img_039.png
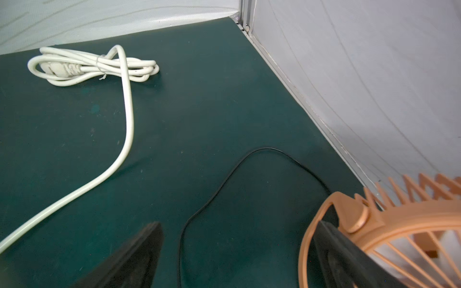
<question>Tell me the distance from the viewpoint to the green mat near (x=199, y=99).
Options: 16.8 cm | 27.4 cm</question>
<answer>27.4 cm</answer>
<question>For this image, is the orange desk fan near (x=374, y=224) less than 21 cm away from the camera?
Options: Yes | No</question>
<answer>Yes</answer>
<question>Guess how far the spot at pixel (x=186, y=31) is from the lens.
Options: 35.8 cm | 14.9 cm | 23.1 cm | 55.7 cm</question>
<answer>35.8 cm</answer>
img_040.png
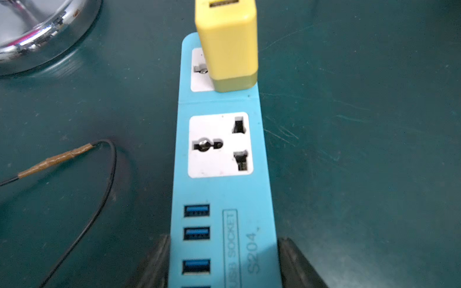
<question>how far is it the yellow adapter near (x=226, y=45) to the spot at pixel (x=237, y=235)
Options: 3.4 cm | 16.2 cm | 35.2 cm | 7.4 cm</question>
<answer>7.4 cm</answer>
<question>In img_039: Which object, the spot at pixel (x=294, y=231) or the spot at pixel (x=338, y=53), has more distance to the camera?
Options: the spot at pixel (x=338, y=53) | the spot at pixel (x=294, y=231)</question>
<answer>the spot at pixel (x=338, y=53)</answer>
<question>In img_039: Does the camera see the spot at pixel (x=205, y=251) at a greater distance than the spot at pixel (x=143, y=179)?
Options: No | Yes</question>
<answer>No</answer>
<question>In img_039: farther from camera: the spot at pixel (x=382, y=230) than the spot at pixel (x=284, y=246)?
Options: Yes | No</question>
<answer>No</answer>
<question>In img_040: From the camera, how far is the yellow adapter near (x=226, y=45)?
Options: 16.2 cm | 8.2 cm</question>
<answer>8.2 cm</answer>
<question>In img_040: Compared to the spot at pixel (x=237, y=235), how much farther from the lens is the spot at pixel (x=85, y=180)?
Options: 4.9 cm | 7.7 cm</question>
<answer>4.9 cm</answer>
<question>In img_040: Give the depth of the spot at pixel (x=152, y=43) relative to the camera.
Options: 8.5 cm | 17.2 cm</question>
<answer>17.2 cm</answer>
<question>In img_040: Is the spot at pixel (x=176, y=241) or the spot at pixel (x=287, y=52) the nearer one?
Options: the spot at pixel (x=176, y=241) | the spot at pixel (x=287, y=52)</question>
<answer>the spot at pixel (x=176, y=241)</answer>
